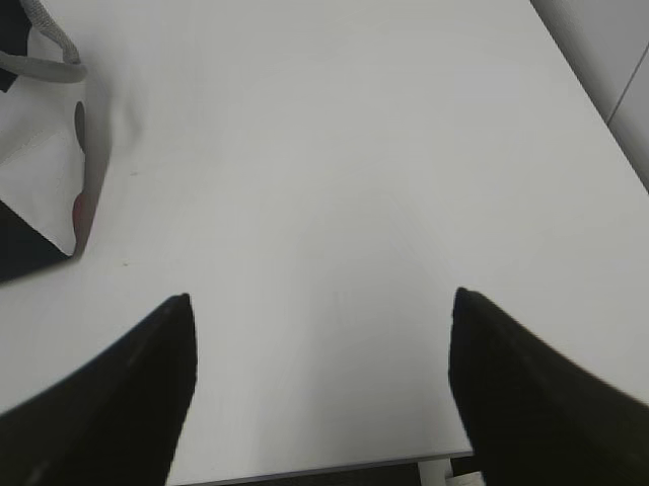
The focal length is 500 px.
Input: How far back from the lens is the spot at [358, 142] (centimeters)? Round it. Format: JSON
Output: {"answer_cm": 46}
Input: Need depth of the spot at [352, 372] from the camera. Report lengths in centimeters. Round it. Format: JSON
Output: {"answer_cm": 34}
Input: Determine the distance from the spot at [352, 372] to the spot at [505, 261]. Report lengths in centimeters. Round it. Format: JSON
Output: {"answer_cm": 14}
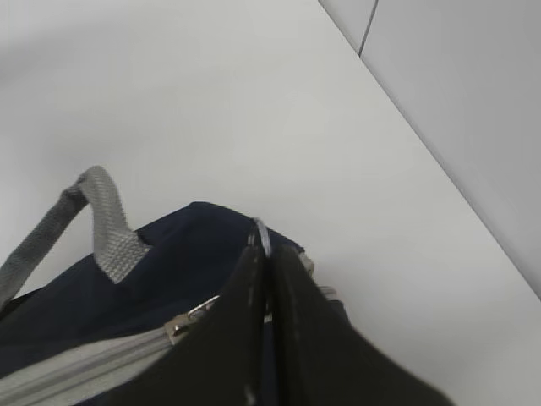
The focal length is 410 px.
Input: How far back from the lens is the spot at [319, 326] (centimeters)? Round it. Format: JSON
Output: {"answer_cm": 8}
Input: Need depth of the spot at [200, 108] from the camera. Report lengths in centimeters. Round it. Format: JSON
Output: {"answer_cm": 47}
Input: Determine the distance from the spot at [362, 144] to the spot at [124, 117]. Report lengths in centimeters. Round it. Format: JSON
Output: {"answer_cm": 26}
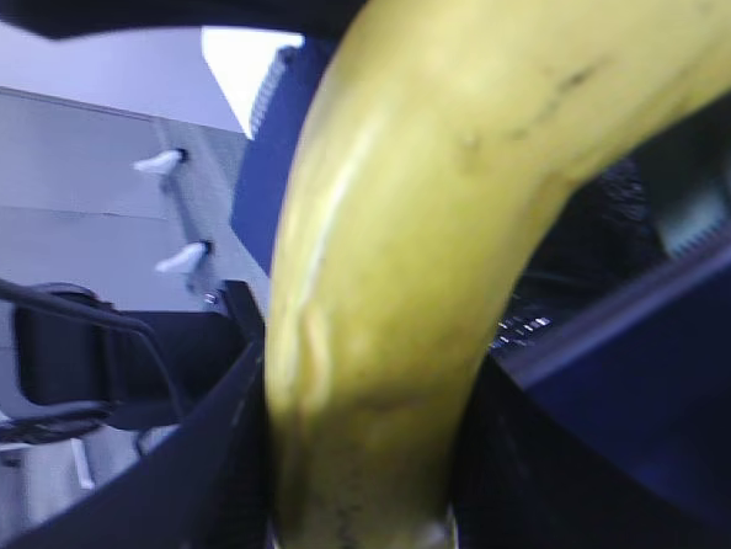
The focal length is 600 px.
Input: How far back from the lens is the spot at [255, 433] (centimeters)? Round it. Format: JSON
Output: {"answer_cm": 10}
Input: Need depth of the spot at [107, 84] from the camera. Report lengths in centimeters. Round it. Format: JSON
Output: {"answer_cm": 77}
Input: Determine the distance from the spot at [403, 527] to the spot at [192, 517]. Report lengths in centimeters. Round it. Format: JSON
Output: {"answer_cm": 4}
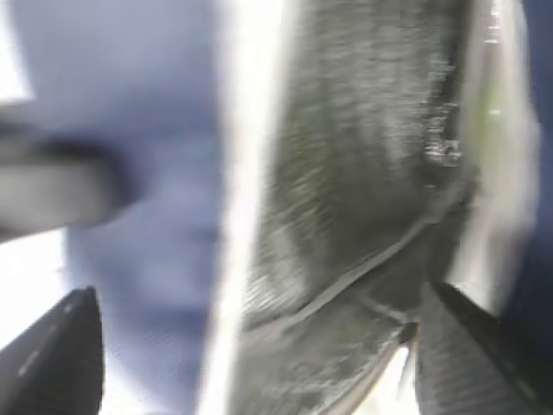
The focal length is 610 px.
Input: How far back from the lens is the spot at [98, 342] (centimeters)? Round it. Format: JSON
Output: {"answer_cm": 12}
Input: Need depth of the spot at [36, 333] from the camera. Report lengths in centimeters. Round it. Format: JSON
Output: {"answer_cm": 10}
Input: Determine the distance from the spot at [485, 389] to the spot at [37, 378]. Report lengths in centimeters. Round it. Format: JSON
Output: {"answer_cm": 6}
